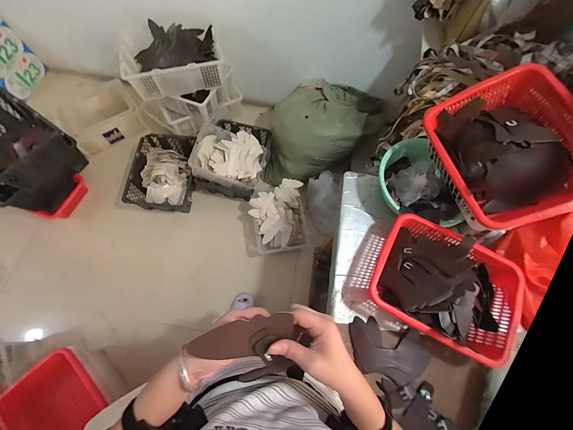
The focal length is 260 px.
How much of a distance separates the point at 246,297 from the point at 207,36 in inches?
56.45

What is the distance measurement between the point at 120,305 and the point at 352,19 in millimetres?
2084

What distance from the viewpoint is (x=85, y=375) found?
1088 mm

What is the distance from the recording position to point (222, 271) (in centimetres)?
153.3

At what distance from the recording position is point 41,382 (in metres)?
1.043

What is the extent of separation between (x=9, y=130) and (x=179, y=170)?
2.939 ft

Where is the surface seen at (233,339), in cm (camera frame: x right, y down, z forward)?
(-6.7, 15.7, 32.4)

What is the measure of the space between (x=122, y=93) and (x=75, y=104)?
11.29 inches

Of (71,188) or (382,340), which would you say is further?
(71,188)

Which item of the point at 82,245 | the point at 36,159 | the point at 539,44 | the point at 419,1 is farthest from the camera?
the point at 82,245

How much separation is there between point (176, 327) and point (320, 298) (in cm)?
82.5

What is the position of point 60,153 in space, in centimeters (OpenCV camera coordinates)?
(-117.8, -31.9, 133.8)

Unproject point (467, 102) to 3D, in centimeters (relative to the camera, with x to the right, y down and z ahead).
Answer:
(53.0, -32.8, 75.2)

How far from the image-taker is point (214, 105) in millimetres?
1468

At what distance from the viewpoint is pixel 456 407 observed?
0.694 metres

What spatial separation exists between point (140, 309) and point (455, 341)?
1509mm

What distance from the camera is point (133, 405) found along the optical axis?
32.3 cm

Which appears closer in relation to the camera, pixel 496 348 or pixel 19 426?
pixel 496 348

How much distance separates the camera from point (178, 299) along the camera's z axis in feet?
4.914

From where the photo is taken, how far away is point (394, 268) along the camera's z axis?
801mm

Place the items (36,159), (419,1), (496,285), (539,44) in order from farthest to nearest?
(36,159) → (419,1) → (539,44) → (496,285)

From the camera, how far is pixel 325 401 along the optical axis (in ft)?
1.383

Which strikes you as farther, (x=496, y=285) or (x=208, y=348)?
(x=496, y=285)
